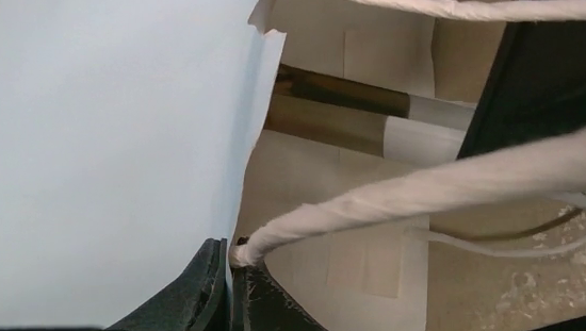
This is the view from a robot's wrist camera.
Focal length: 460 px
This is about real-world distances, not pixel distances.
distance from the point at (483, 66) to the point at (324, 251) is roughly 0.141 m
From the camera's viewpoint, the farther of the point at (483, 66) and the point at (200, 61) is the point at (483, 66).
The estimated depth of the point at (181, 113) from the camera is 0.195 m.
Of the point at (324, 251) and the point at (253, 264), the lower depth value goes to the point at (253, 264).
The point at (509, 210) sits 0.263 m from the camera.
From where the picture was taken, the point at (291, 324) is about 0.079 m away.
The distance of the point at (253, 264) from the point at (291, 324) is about 0.037 m.
